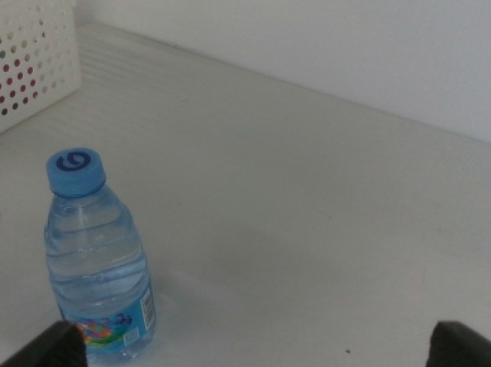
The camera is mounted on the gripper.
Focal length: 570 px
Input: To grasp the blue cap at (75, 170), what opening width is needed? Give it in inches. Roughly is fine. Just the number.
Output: 1
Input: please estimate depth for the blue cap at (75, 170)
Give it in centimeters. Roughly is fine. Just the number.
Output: 31
